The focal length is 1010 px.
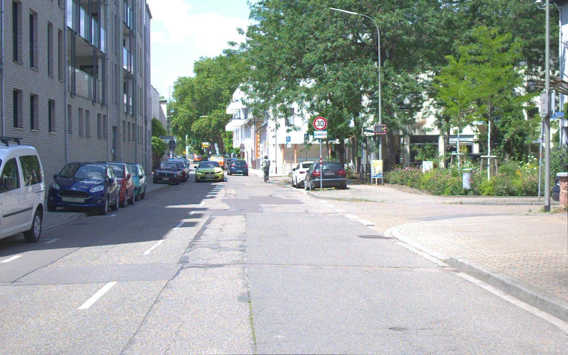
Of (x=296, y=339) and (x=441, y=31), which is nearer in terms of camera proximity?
(x=296, y=339)

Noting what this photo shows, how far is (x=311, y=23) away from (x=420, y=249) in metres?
37.1

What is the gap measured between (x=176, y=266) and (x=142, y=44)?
2194 inches

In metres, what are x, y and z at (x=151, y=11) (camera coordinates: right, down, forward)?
(-9.83, -12.09, 76.12)

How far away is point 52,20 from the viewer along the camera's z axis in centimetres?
3688

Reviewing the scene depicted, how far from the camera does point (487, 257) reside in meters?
15.7

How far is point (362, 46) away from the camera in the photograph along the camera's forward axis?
6383 cm

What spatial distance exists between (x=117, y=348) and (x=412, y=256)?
8932 millimetres

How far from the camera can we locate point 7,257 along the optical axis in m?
16.3

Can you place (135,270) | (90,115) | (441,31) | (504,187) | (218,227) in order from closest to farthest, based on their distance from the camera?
(135,270) → (218,227) → (504,187) → (90,115) → (441,31)

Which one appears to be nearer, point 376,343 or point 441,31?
point 376,343

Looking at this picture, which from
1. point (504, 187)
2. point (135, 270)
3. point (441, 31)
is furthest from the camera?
point (441, 31)

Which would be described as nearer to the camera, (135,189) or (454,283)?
(454,283)

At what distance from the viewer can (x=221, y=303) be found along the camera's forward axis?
1060 centimetres

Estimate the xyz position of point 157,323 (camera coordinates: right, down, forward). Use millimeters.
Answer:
(-1148, 1369, 9363)

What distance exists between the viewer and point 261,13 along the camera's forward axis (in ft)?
197

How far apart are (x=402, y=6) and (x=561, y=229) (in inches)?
1340

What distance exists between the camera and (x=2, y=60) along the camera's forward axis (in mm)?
29840

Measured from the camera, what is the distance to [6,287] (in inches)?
495

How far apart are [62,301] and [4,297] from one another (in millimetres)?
905

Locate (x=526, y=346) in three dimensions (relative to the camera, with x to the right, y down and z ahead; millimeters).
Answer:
(2039, 1433, 8470)

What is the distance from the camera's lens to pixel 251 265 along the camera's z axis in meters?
14.6

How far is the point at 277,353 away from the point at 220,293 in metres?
3.45
